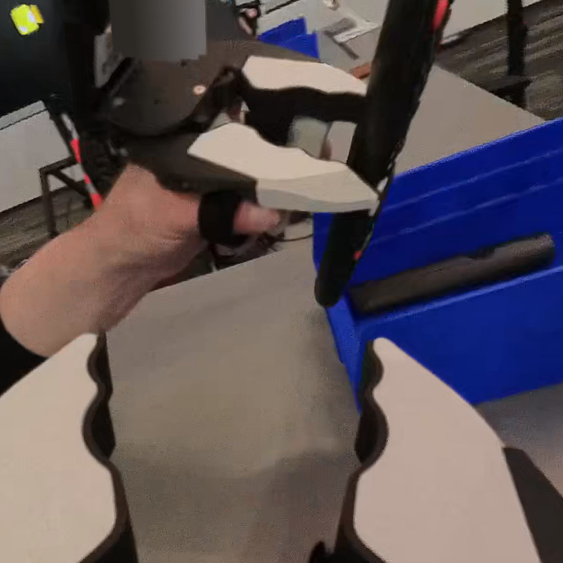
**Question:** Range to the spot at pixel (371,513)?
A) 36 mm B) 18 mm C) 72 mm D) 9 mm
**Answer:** C

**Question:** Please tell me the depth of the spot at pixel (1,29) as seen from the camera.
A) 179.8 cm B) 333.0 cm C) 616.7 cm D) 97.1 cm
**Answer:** B

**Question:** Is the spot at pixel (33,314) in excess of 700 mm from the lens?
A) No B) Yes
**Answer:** A

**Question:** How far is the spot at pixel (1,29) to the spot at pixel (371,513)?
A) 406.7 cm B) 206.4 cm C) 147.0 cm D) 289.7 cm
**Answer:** A

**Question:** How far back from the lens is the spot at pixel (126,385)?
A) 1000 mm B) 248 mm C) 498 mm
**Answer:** C

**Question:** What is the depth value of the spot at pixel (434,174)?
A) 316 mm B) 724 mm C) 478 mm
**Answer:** C

